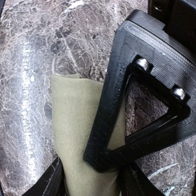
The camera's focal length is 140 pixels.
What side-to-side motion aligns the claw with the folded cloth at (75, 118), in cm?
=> For the folded cloth at (75, 118): 1.1 centimeters to the left.
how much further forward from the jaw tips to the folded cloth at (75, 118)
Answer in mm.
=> Looks like 9 millimeters.
